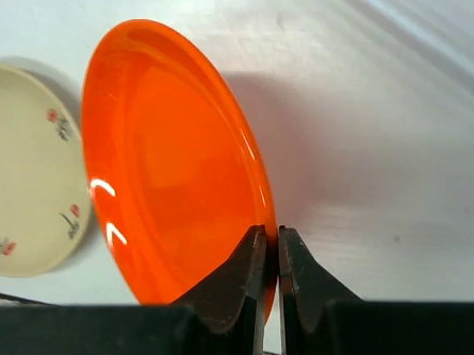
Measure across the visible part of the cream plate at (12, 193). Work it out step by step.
Actual span ≈ 15.2 cm
Edge pixels: (12, 67), (12, 275)
Span in pixels = 275 - 67 = 208 px
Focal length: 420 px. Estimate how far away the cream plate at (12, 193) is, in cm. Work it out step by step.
Distance from the camera = focal length × actual span / span in pixels = 420 × 15.2 / 208 = 30.7 cm
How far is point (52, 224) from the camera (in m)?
0.303
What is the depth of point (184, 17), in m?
0.254
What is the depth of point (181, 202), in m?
0.199
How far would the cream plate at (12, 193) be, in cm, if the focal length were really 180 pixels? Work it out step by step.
Distance from the camera = focal length × actual span / span in pixels = 180 × 15.2 / 208 = 13.2 cm
